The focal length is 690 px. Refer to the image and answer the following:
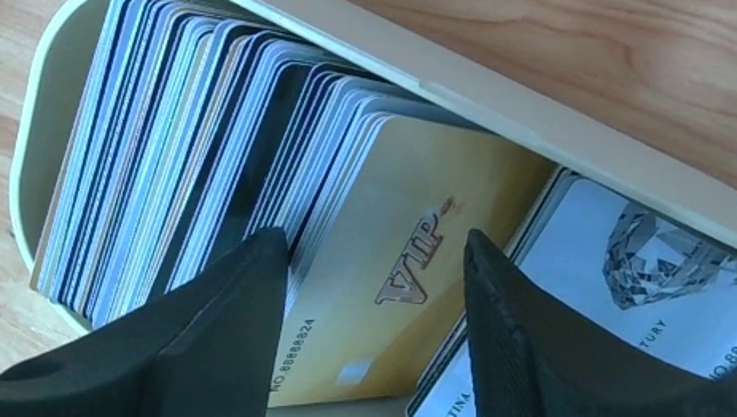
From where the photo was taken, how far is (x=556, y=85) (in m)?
0.17

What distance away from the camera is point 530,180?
162mm

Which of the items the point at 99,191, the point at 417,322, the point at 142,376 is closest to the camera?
the point at 142,376

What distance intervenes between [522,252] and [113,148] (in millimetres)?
92

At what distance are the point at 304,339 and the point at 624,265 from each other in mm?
74

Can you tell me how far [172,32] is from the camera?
13.6cm

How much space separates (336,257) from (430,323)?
0.140 feet

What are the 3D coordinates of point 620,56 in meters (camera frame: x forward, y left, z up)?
(0.158, -0.060, 0.036)

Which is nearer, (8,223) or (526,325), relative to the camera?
(526,325)

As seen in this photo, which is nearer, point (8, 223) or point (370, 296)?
point (370, 296)

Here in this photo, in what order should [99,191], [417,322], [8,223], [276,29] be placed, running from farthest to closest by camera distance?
[8,223]
[417,322]
[99,191]
[276,29]

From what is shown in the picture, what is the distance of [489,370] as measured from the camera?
108 millimetres

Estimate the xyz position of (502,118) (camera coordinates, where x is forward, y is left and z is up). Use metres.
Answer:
(0.129, -0.026, 0.017)

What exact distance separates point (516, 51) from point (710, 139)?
5.1 centimetres

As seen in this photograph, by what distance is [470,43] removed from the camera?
6.57 inches

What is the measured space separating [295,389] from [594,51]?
11.1cm

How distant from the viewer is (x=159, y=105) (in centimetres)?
14.3

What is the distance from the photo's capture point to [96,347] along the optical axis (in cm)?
8.6

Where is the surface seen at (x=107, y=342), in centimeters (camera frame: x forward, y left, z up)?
(8.7, 3.2, -1.6)

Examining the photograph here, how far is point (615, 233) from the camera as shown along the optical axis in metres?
0.14

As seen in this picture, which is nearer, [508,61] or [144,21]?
[144,21]

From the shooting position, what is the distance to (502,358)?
0.09 metres

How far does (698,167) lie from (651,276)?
37 mm
